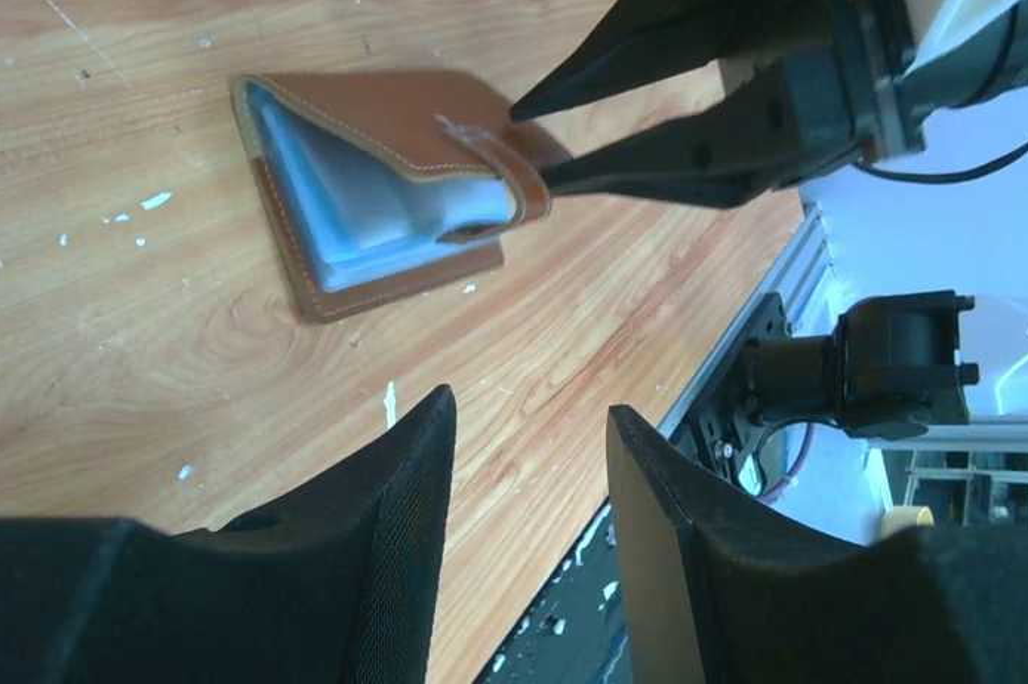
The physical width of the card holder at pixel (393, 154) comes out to 95 mm.
